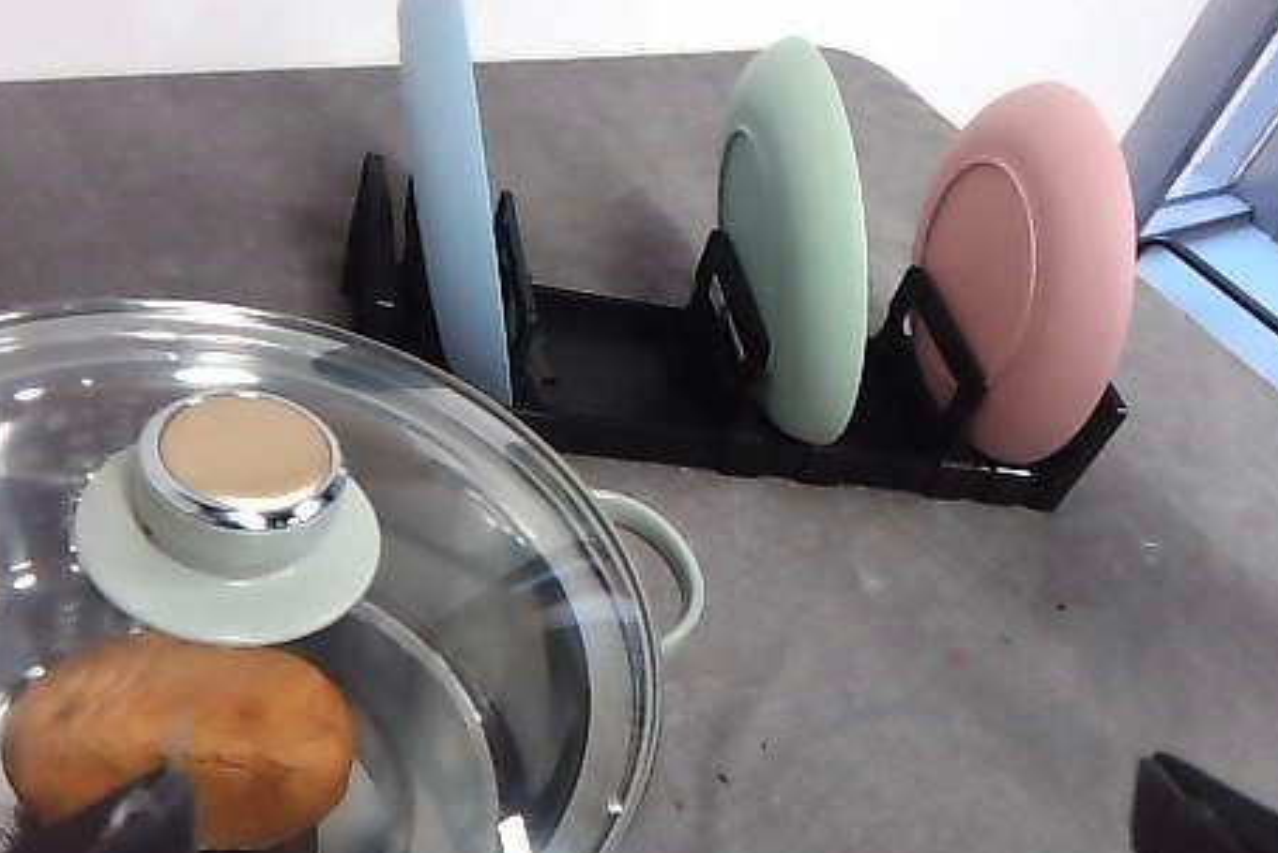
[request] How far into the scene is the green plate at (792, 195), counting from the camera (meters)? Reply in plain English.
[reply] Measured from the camera, the green plate at (792, 195) is 0.57 m away.
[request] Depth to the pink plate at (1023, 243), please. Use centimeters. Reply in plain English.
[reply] The pink plate at (1023, 243) appears at a camera distance of 63 cm.
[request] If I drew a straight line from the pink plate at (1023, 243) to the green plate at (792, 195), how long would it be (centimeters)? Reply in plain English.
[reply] The pink plate at (1023, 243) and the green plate at (792, 195) sit about 13 cm from each other.
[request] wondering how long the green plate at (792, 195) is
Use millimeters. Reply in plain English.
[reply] The object referred to as the green plate at (792, 195) is roughly 194 mm long.
